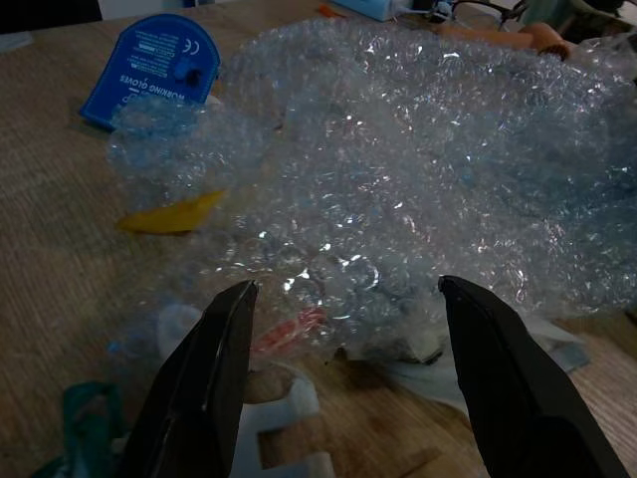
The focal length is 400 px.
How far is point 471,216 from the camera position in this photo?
0.149 metres

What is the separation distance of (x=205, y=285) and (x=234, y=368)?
5.9cm

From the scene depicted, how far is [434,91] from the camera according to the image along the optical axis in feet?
0.529

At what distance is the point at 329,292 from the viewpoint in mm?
129

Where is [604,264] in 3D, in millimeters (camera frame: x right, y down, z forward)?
(111, 12, 158)

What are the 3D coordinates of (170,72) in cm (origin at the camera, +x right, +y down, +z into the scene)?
(-8.4, -9.2, 23.1)

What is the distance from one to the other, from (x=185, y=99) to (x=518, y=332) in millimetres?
206

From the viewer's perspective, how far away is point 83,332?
5.86 inches

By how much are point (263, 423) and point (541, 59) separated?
6.89 inches

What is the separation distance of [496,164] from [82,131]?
217 mm

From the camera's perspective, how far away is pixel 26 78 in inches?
10.54

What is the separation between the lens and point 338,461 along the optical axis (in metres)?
0.129

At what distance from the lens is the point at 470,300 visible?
0.093 m

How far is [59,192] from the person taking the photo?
0.636 ft

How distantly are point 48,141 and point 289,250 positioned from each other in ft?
0.573

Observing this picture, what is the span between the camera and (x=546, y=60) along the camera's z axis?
0.547 feet

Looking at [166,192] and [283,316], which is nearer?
[283,316]

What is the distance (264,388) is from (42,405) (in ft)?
0.232

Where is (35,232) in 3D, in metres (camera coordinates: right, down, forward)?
(-0.125, 0.000, 0.178)
